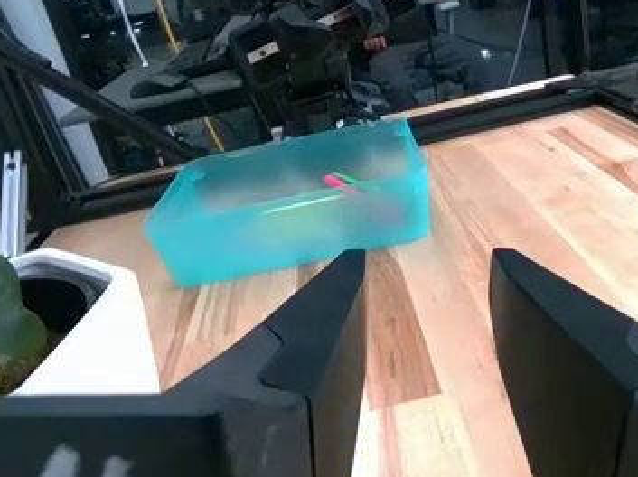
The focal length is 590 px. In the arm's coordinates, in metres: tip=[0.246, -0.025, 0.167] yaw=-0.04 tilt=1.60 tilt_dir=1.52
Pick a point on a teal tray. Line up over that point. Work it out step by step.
Teal tray: at (250, 215)
Going straight down, the gripper lands: below the image
Gap right in the image ≈ -0.146 m
Gap up in the image ≈ 0.367 m
Image right, in the arm's axes = (cos(yaw), sin(yaw)) = (cos(-0.04), sin(-0.04)) = (0.999, -0.040)
Image up, in the arm's axes = (-sin(yaw), cos(yaw)) = (0.040, 0.999)
Move = gap right × image right + gap up × image up = -0.146 × (0.999, -0.040) + 0.367 × (0.040, 0.999) = (-0.131, 0.372) m
Target = tip + move = (0.246, -0.025) + (-0.131, 0.372) = (0.115, 0.347) m
Distance to move = √((-0.131)² + 0.372²) = 0.394 m
Lined up before the move (within 0.02 m)? 0.394 ≥ 0.02, so no
